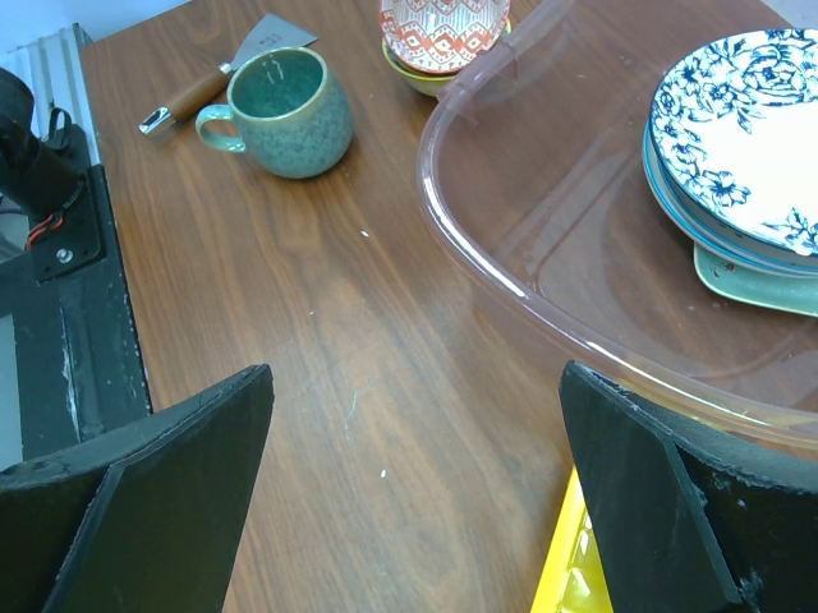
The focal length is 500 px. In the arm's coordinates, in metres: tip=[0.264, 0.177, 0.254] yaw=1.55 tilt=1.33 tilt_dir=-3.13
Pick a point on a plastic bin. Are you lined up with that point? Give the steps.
Plastic bin: pixel (541, 204)
Where the gripper would land if lowered vertically: (461, 481)
Offset right in the picture ≈ 0.081 m
Offset up in the picture ≈ 0.237 m
Picture right, in the arm's axes = (cos(yaw), sin(yaw)) = (cos(1.55), sin(1.55)) = (0.021, 1.000)
Picture up, in the arm's axes = (-sin(yaw), cos(yaw)) = (-1.000, 0.021)
Move = offset right * picture right + offset up * picture up = 0.081 * (0.021, 1.000) + 0.237 * (-1.000, 0.021) = (-0.235, 0.086) m
Goal = tip + move = (0.264, 0.177) + (-0.235, 0.086) = (0.029, 0.263) m
Length of the move = sqrt((-0.235)^2 + 0.086^2) = 0.250 m
Lined up (within 0.02 m)? 0.250 >= 0.02, so no
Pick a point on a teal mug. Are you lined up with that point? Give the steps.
Teal mug: pixel (274, 101)
Where the gripper would land if lowered vertically: (461, 481)
Offset right in the picture ≈ -0.164 m
Offset up in the picture ≈ 0.347 m
Picture right, in the arm's axes = (cos(yaw), sin(yaw)) = (cos(1.55), sin(1.55)) = (0.021, 1.000)
Picture up, in the arm's axes = (-sin(yaw), cos(yaw)) = (-1.000, 0.021)
Move = offset right * picture right + offset up * picture up = -0.164 * (0.021, 1.000) + 0.347 * (-1.000, 0.021) = (-0.350, -0.157) m
Goal = tip + move = (0.264, 0.177) + (-0.350, -0.157) = (-0.086, 0.020) m
Length of the move = sqrt((-0.350)^2 + (-0.157)^2) = 0.384 m
Lined up (within 0.02 m)? 0.384 >= 0.02, so no
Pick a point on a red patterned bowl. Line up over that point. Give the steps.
Red patterned bowl: pixel (436, 37)
Where the gripper would land if lowered vertically: (461, 481)
Offset right in the picture ≈ -0.006 m
Offset up in the picture ≈ 0.409 m
Picture right, in the arm's axes = (cos(yaw), sin(yaw)) = (cos(1.55), sin(1.55)) = (0.021, 1.000)
Picture up, in the arm's axes = (-sin(yaw), cos(yaw)) = (-1.000, 0.021)
Move = offset right * picture right + offset up * picture up = -0.006 * (0.021, 1.000) + 0.409 * (-1.000, 0.021) = (-0.409, 0.003) m
Goal = tip + move = (0.264, 0.177) + (-0.409, 0.003) = (-0.145, 0.180) m
Length of the move = sqrt((-0.409)^2 + 0.003^2) = 0.409 m
Lined up to begin with (within 0.02 m)? 0.409 >= 0.02, so no
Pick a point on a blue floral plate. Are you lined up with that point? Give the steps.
Blue floral plate: pixel (734, 114)
Where the gripper would land if lowered vertically: (461, 481)
Offset right in the picture ≈ 0.222 m
Offset up in the picture ≈ 0.253 m
Picture right, in the arm's axes = (cos(yaw), sin(yaw)) = (cos(1.55), sin(1.55)) = (0.021, 1.000)
Picture up, in the arm's axes = (-sin(yaw), cos(yaw)) = (-1.000, 0.021)
Move = offset right * picture right + offset up * picture up = 0.222 * (0.021, 1.000) + 0.253 * (-1.000, 0.021) = (-0.248, 0.227) m
Goal = tip + move = (0.264, 0.177) + (-0.248, 0.227) = (0.016, 0.404) m
Length of the move = sqrt((-0.248)^2 + 0.227^2) = 0.336 m
Lined up (within 0.02 m)? 0.336 >= 0.02, so no
